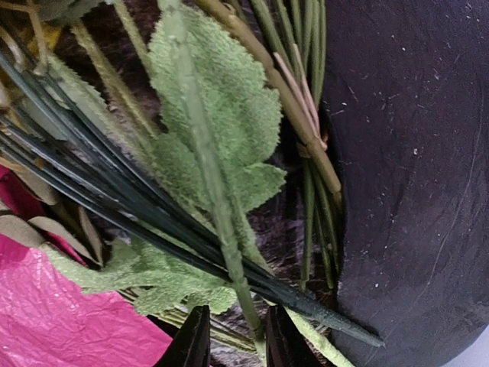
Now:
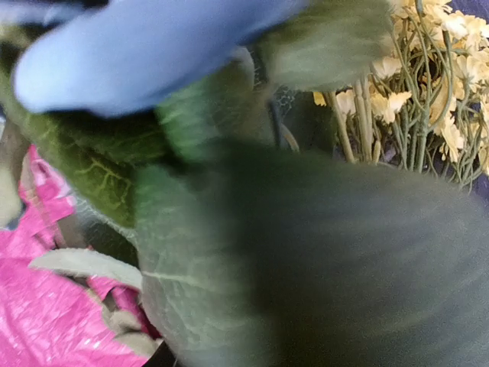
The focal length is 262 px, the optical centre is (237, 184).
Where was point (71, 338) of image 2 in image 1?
out of view
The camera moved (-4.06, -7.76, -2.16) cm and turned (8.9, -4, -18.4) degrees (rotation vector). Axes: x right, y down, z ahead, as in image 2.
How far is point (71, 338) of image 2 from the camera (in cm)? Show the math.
Same point in image 1: out of view, so can't triangulate
Depth: about 12.6 cm
